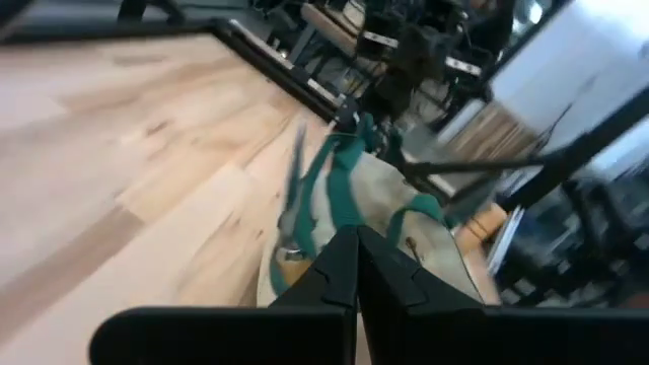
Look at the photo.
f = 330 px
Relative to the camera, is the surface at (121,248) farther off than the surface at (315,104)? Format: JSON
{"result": false}

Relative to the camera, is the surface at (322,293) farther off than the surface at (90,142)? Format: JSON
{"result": false}

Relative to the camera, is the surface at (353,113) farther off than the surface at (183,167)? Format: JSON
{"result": true}

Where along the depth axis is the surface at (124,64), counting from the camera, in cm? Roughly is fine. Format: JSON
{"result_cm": 44}

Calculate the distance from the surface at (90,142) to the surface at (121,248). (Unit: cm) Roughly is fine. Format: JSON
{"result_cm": 12}

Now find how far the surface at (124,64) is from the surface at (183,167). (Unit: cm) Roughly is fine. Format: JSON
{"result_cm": 19}

